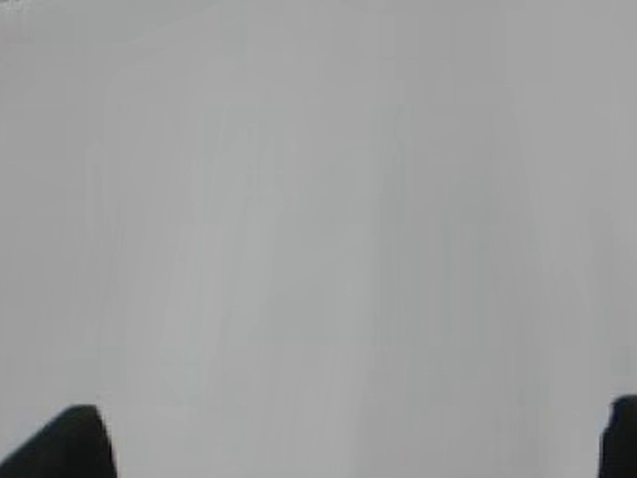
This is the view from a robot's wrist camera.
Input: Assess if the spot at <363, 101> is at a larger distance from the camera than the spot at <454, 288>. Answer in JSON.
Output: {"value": true}
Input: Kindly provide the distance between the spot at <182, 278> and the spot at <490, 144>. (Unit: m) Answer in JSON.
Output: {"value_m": 0.135}
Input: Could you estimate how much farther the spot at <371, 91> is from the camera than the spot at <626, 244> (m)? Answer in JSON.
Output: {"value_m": 0.053}
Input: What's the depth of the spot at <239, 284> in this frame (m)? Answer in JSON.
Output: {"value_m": 0.336}
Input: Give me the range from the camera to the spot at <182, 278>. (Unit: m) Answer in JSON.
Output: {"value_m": 0.338}
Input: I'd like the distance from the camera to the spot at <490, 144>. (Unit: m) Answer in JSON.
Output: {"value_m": 0.375}
